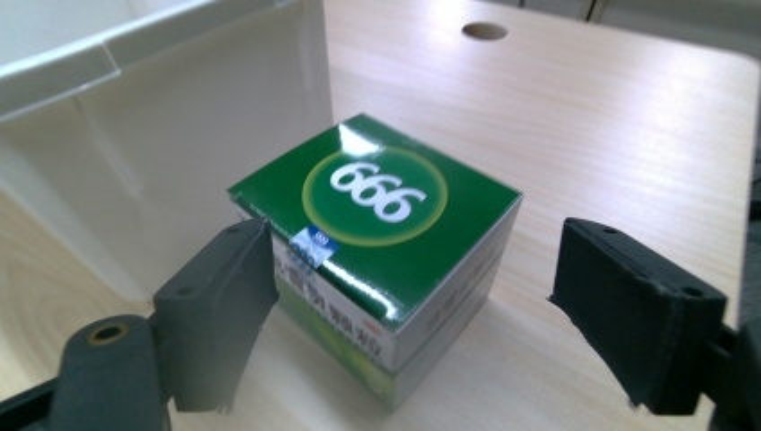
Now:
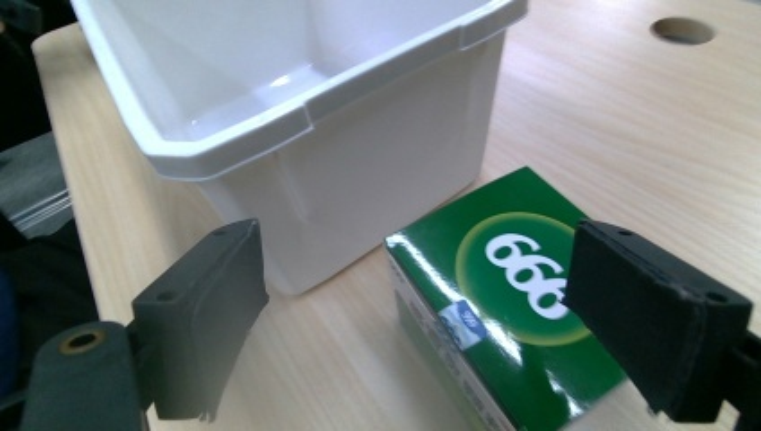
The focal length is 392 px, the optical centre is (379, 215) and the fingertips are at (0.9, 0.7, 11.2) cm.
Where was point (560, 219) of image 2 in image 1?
[400, 146]
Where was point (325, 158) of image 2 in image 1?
[148, 118]
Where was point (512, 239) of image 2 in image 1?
[355, 167]
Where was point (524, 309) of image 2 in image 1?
[371, 220]
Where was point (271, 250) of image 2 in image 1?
[101, 237]
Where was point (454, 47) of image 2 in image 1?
[271, 3]
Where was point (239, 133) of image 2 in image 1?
[16, 69]
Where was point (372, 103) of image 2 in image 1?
[191, 55]
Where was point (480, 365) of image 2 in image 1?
[335, 273]
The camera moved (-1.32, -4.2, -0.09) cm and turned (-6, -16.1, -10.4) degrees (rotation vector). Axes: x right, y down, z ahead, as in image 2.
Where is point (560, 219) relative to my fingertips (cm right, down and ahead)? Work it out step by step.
In image 1: (400, 146)
Lens distortion: small
Corrected for the turn = (400, 146) rotated by (6, 16.1, 10.4) degrees = (534, 113)
Disparity in y = 113 - 219 = -106 px
Pixels from centre = 113 - 215 = -102 px
Depth = (focal length · move down - pixels from centre · move ahead) / disparity = (392 · (-4.2) - (-102) · (-0.09)) / (-106) = (-1646.4 - 9.18) / (-106) = -1655.58 / (-106) = 15.6 cm
Right of the camera = (x - centre x) · depth / focal length = (560 - 379) · 15.6 / 392 = 7.2 cm
Down from the camera = (y - centre y) · depth / focal length = (219 - 215) · 15.6 / 392 = 0.2 cm
Offset = (right, down, depth) - fingertips = (7.2, 0.2, 15.6) - (0.9, 0.7, 11.2) = (6.3, -0.5, 4.4) cm
Between the fingers? no
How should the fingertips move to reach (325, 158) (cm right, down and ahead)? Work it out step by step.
In image 1: (148, 118)
Lens distortion: small
Corrected for the turn = (148, 118) rotated by (6, 16.1, 10.4) degrees = (295, 58)
Disparity in y = 58 - 158 = -100 px
Pixels from centre = 58 - 215 = -157 px
Depth = (focal length · move down - pixels from centre · move ahead) / disparity = (392 · (-4.2) - (-157) · (-0.09)) / (-100) = (-1646.4 - 14.13) / (-100) = -1660.53 / (-100) = 16.6 cm
Right of the camera = (x - centre x) · depth / focal length = (325 - 379) · 16.6 / 392 = -2.3 cm
Down from the camera = (y - centre y) · depth / focal length = (158 - 215) · 16.6 / 392 = -2.4 cm
Offset = (right, down, depth) - fingertips = (-2.3, -2.4, 16.6) - (0.9, 0.7, 11.2) = (-3.2, -3.1, 5.4) cm
Between the fingers? no
